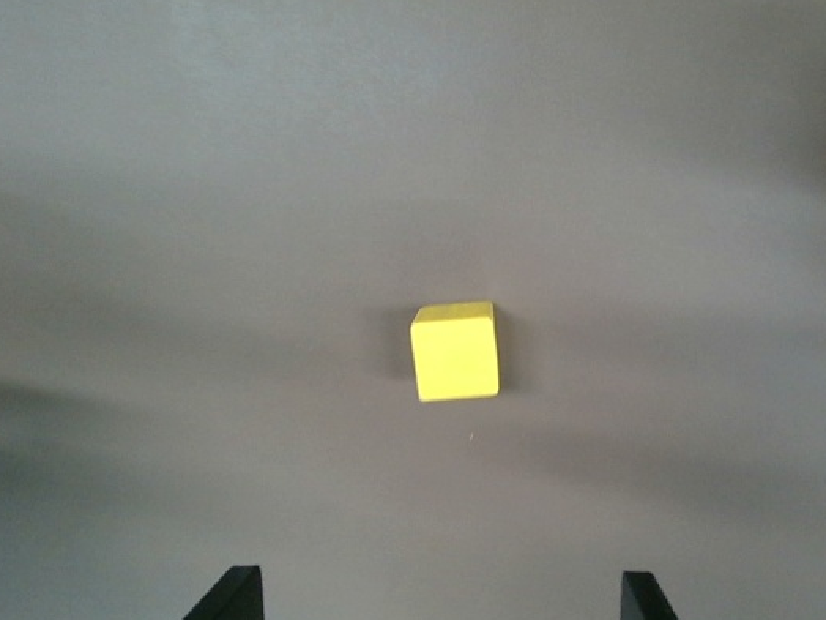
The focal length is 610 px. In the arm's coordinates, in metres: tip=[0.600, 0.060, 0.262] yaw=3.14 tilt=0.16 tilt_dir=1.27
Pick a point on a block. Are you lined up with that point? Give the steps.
Block: pixel (454, 352)
Where the gripper would land: (483, 368)
Offset right in the image: about -0.017 m
Offset up in the image: about 0.010 m
Image right, in the arm's axes = (cos(yaw), sin(yaw)) = (cos(3.14), sin(3.14)) = (-1.000, 0.002)
Image up, in the arm's axes = (-sin(yaw), cos(yaw)) = (-0.002, -1.000)
Move = offset right * image right + offset up * image up = -0.017 * (-1.000, 0.002) + 0.010 * (-0.002, -1.000) = (0.017, -0.010) m
Goal = tip + move = (0.600, 0.060) + (0.017, -0.010) = (0.617, 0.050) m
Distance to move = sqrt(0.017^2 + (-0.010)^2) = 0.01972 m
Lined up (within 0.02 m)? 0.01972 < 0.02, so yes
